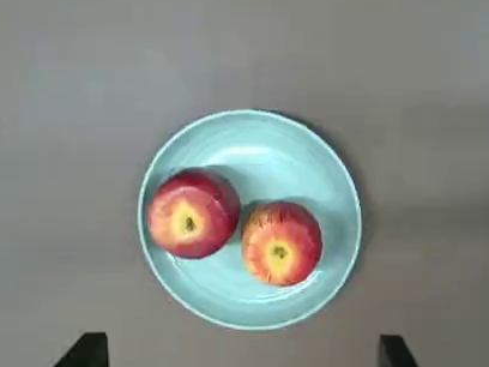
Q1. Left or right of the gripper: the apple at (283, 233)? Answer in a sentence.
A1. With respect to the fingers, the apple at (283, 233) is located on the right.

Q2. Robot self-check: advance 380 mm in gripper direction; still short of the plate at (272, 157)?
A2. no

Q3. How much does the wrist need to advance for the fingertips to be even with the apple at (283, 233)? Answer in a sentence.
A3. The along-axis distance from the fingertips to the apple at (283, 233) works out to 0.214 m.

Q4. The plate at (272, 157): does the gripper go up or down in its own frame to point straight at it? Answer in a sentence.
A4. To aim directly at the plate at (272, 157), the end effector must shift, in its own frame, up.

